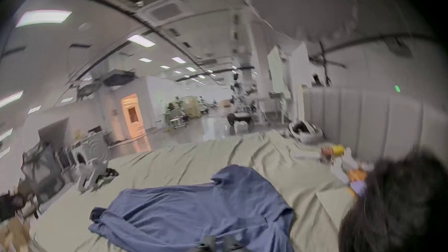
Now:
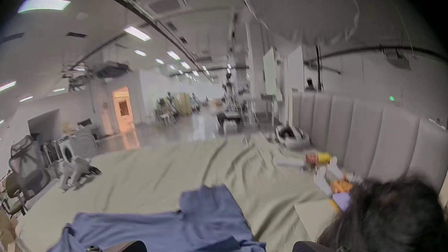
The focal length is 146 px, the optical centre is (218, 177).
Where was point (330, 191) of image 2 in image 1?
[347, 179]
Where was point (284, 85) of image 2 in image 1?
[291, 83]
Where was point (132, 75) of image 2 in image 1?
[139, 82]
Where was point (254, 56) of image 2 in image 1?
[258, 55]
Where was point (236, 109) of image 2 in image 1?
[245, 109]
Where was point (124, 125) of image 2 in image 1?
[134, 131]
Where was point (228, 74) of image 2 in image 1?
[235, 75]
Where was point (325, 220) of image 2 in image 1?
[346, 205]
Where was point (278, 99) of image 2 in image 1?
[286, 97]
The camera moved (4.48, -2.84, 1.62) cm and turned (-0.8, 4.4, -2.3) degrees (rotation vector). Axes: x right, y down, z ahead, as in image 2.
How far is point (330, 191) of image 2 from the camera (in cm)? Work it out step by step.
Same point in image 1: (347, 179)
Lens distortion: too large to triangulate
Depth by eye ≈ 41.3 cm
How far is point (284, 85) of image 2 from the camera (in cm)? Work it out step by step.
Same point in image 1: (291, 83)
Lens distortion: too large to triangulate
Depth by eye ≈ 297.5 cm
